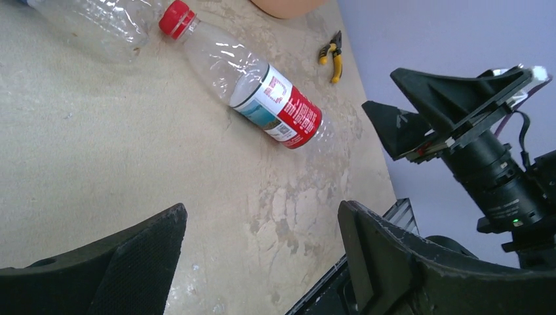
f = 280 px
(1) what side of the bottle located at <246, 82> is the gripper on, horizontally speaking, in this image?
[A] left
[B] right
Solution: [B]
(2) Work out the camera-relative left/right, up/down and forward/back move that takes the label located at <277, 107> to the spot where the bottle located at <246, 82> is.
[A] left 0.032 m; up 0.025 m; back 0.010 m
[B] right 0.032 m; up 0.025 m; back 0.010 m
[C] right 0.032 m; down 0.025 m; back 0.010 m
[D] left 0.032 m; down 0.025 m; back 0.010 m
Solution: [A]
